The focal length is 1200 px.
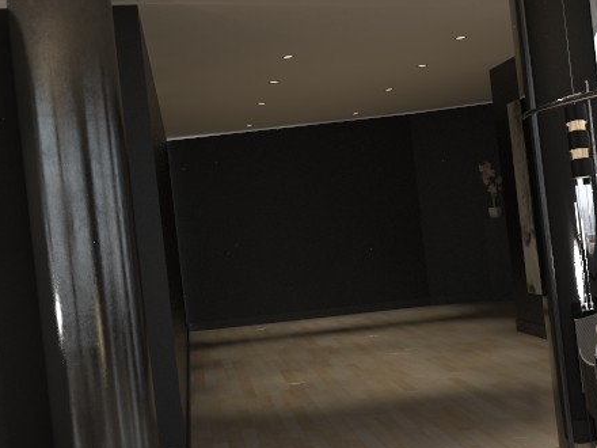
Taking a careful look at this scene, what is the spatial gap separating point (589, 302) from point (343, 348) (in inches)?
442

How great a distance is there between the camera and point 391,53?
10515 millimetres

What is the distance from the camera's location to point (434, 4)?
27.1 feet

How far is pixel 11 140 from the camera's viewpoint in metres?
6.53

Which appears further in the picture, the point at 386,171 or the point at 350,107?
the point at 386,171

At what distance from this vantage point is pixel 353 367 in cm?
1106

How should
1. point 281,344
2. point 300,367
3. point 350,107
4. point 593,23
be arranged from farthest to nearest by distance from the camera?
point 350,107
point 281,344
point 300,367
point 593,23

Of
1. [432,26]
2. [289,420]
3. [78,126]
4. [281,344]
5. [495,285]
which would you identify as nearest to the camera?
[78,126]

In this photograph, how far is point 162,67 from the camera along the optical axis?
9.61m

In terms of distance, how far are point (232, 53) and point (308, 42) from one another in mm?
598

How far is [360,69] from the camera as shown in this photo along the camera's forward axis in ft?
37.4

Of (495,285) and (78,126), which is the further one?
(495,285)

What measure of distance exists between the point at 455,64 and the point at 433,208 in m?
5.44

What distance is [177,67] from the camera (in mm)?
9718

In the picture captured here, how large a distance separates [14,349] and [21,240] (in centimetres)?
60

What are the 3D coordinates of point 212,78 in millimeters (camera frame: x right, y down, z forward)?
(-773, -1303, 10682)

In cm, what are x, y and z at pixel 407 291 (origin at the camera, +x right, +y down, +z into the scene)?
(153, 95, 1717)

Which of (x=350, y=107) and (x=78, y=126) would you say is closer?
(x=78, y=126)

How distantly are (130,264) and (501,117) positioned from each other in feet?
23.2

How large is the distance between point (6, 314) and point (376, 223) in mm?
11031

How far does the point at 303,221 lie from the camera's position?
55.9 ft

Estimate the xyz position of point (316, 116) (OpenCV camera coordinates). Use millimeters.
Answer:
(231, -1418, 15849)

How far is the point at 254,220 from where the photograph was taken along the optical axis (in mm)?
16988
